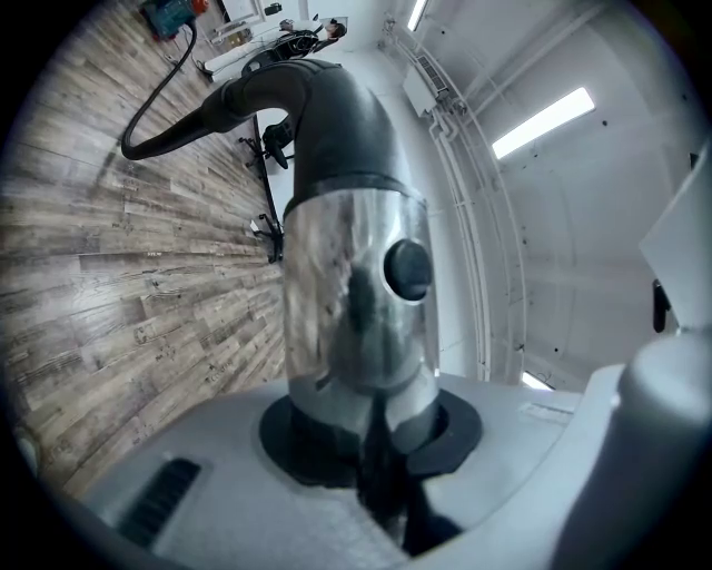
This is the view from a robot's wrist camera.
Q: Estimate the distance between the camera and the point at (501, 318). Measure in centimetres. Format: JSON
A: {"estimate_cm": 269}
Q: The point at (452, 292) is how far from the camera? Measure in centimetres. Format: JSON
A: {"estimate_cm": 288}
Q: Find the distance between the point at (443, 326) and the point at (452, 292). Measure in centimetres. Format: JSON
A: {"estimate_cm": 67}
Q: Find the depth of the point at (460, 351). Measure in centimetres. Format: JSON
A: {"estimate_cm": 308}
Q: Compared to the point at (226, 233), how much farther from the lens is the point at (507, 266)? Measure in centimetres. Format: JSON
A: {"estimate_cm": 118}
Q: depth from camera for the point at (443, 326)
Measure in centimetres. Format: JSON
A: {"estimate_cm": 294}
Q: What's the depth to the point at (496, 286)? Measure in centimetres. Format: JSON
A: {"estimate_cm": 258}
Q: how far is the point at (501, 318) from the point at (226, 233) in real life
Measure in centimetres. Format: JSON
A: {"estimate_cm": 431}
